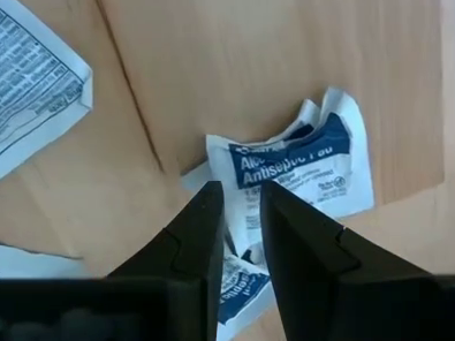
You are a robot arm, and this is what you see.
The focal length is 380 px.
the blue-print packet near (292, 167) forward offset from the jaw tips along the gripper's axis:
0.9 cm.
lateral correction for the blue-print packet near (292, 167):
Right.
